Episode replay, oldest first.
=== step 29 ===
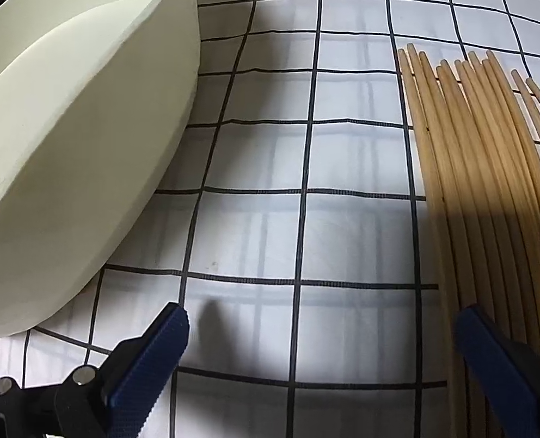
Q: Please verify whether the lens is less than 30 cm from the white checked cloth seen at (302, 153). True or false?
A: True.
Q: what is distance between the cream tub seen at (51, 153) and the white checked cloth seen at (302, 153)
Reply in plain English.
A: It comes to 10.6 cm.
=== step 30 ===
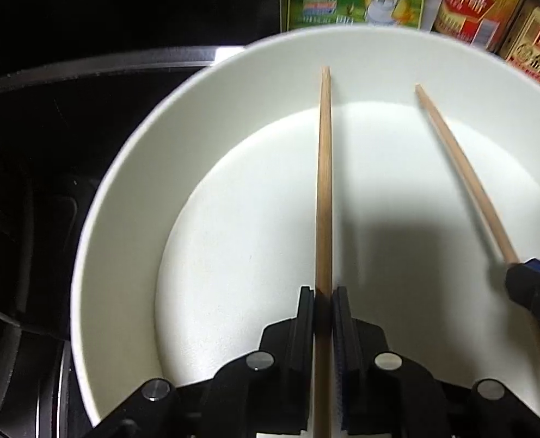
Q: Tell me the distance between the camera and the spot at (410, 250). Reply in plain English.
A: 16.7 cm.
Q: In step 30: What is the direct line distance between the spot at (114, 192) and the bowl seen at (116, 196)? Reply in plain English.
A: approx 0.2 cm
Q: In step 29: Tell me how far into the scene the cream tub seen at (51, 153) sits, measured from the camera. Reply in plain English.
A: Looks like 7.4 cm.
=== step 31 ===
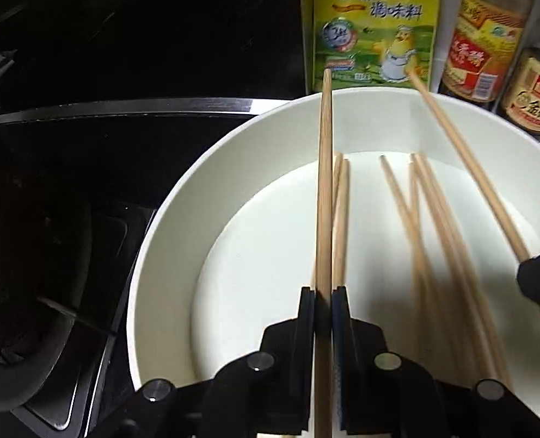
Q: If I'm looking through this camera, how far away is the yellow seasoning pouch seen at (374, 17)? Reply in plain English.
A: About 27.3 cm from the camera.
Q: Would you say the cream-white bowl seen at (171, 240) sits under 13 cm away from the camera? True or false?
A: False.
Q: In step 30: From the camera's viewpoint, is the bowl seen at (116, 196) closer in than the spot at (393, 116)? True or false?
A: True.
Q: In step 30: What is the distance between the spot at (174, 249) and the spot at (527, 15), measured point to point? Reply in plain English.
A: Just about 32.8 cm.
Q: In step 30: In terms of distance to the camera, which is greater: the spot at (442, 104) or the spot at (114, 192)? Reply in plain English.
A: The spot at (442, 104) is further away.
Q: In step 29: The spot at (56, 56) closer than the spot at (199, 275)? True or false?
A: False.
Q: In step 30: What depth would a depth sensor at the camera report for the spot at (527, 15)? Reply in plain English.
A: Estimated at 18.0 cm.
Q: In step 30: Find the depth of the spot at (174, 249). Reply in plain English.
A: The camera is 17.7 cm from the spot at (174, 249).
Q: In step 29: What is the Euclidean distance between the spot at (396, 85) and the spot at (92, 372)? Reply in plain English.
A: They're about 18.2 cm apart.
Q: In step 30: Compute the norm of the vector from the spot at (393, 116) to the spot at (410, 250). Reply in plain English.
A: Roughly 9.2 cm.
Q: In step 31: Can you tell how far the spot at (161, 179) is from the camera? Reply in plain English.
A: 30.8 cm from the camera.
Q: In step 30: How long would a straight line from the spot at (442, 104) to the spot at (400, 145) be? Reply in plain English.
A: It comes to 4.7 cm.
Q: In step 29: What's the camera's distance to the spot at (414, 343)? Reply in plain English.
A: Somewhere near 11.0 cm.
